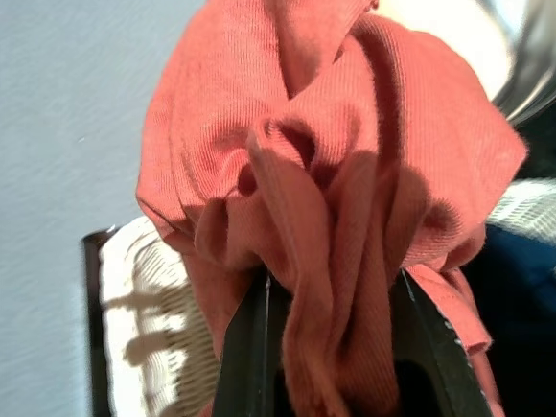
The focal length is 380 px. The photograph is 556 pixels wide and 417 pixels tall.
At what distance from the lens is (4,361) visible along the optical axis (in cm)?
51.2

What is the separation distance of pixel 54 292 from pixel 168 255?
42.3 cm

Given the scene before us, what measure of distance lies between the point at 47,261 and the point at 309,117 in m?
0.608

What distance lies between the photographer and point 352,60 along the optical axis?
0.288 feet

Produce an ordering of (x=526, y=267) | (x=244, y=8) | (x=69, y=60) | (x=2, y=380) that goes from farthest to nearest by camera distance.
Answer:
(x=69, y=60)
(x=2, y=380)
(x=526, y=267)
(x=244, y=8)

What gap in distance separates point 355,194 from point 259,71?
4.2 cm

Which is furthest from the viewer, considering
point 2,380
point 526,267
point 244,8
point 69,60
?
point 69,60

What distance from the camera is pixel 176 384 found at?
0.719 ft

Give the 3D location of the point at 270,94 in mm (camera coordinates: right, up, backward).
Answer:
(-2, 29, -97)

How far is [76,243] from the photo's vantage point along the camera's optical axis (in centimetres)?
58.3

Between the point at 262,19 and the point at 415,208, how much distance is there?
0.206ft

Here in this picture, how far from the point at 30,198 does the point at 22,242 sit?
0.234 ft

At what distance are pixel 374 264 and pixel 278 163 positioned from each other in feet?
0.100

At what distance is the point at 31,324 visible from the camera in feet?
1.751

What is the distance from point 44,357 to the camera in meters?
0.523

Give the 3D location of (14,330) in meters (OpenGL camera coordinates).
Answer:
(-0.371, -0.172, -0.528)

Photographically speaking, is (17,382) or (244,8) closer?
(244,8)

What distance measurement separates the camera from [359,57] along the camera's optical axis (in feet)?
0.288

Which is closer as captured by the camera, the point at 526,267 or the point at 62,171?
the point at 526,267

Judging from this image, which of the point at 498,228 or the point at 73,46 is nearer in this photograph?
the point at 498,228

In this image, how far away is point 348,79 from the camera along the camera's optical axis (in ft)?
0.284

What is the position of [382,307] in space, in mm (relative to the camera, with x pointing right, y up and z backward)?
(22, -21, -78)

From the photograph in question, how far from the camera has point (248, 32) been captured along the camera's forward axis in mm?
99
